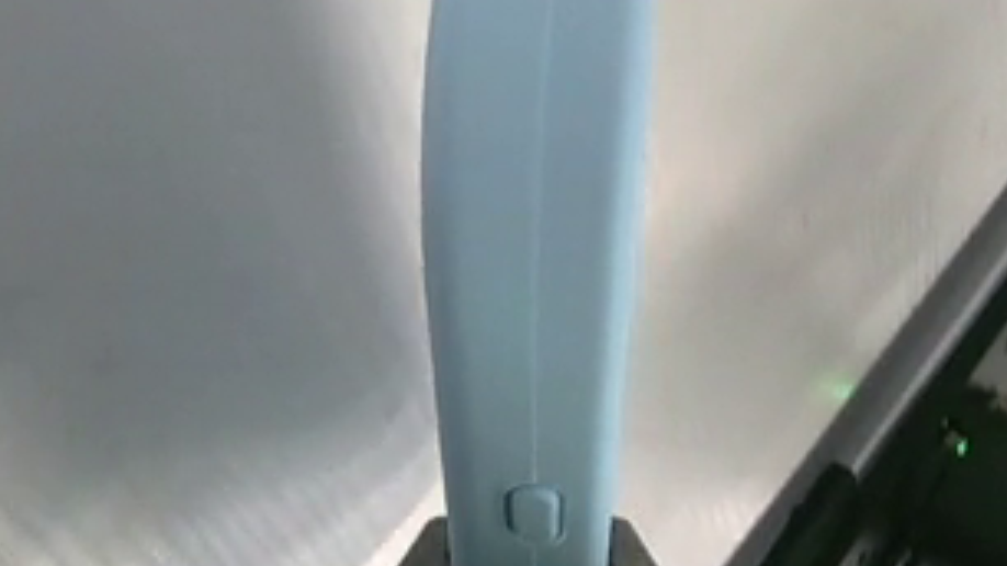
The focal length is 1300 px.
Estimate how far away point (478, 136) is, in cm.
7.0
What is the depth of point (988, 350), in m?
0.44
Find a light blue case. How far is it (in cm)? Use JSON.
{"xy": [544, 11], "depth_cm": 6.9}
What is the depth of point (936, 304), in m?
0.41
